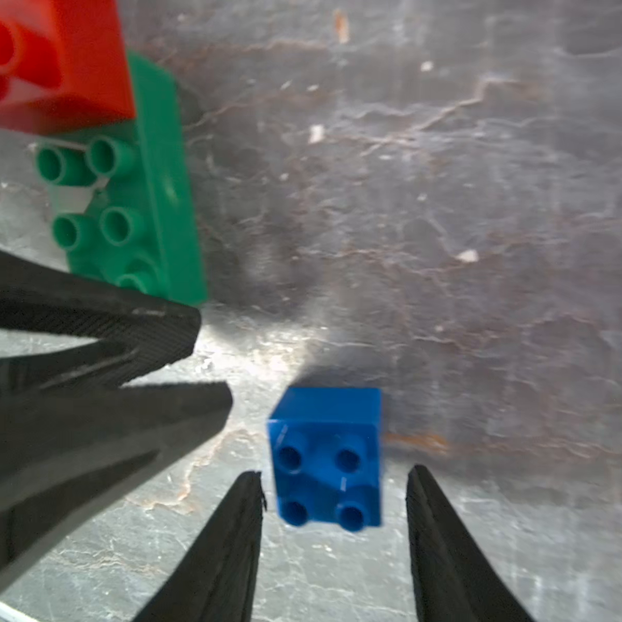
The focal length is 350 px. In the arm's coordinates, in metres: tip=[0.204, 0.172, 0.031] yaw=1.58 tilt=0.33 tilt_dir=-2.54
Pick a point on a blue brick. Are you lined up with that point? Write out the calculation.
Blue brick: at (325, 456)
Where the gripper would land: (334, 496)
Gap right in the image ≈ -0.003 m
Gap up in the image ≈ 0.011 m
Image right, in the arm's axes = (cos(yaw), sin(yaw)) = (cos(1.58), sin(1.58)) = (-0.009, 1.000)
Image up, in the arm's axes = (-sin(yaw), cos(yaw)) = (-1.000, -0.009)
Move = gap right × image right + gap up × image up = -0.003 × (-0.009, 1.000) + 0.011 × (-1.000, -0.009) = (-0.011, -0.003) m
Target = tip + move = (0.204, 0.172) + (-0.011, -0.003) = (0.193, 0.169) m
Distance to move = √((-0.011)² + (-0.003)²) = 0.011 m
Lined up (within 0.02 m)? 0.011 < 0.02, so yes
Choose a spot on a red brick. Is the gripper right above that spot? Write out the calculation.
Red brick: at (29, 65)
Where the gripper would land: (334, 496)
Gap right in the image ≈ -0.056 m
Gap up in the image ≈ 0.097 m
Image right, in the arm's axes = (cos(yaw), sin(yaw)) = (cos(1.58), sin(1.58)) = (-0.009, 1.000)
Image up, in the arm's axes = (-sin(yaw), cos(yaw)) = (-1.000, -0.009)
Move = gap right × image right + gap up × image up = -0.056 × (-0.009, 1.000) + 0.097 × (-1.000, -0.009) = (-0.096, -0.057) m
Target = tip + move = (0.204, 0.172) + (-0.096, -0.057) = (0.108, 0.115) m
Distance to move = √((-0.096)² + (-0.057)²) = 0.112 m
Lined up (within 0.02 m)? 0.112 ≥ 0.02, so no
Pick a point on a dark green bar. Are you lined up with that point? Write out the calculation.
Dark green bar: at (158, 188)
Where the gripper would land: (334, 496)
Gap right in the image ≈ -0.049 m
Gap up in the image ≈ 0.078 m
Image right, in the arm's axes = (cos(yaw), sin(yaw)) = (cos(1.58), sin(1.58)) = (-0.009, 1.000)
Image up, in the arm's axes = (-sin(yaw), cos(yaw)) = (-1.000, -0.009)
Move = gap right × image right + gap up × image up = -0.049 × (-0.009, 1.000) + 0.078 × (-1.000, -0.009) = (-0.078, -0.050) m
Target = tip + move = (0.204, 0.172) + (-0.078, -0.050) = (0.126, 0.122) m
Distance to move = √((-0.078)² + (-0.050)²) = 0.093 m
Lined up (within 0.02 m)? 0.093 ≥ 0.02, so no
